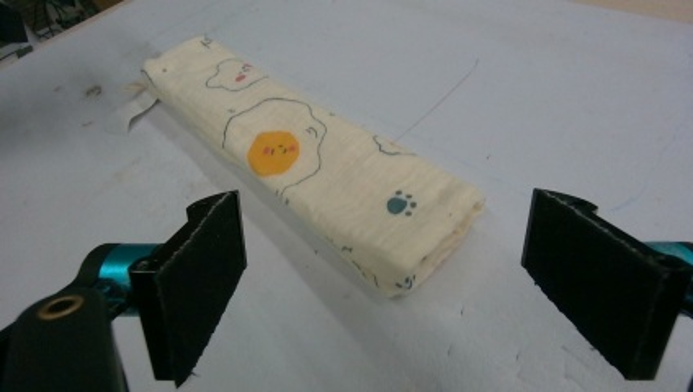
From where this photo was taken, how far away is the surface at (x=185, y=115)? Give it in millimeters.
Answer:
266 mm.
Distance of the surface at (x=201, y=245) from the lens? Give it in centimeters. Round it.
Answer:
8 cm.
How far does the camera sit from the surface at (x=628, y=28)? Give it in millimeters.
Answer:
268 mm.
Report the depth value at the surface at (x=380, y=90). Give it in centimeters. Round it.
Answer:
27 cm.
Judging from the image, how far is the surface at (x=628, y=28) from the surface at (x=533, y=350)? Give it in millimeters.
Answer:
262 mm.
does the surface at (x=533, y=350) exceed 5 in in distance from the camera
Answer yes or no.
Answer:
Yes.
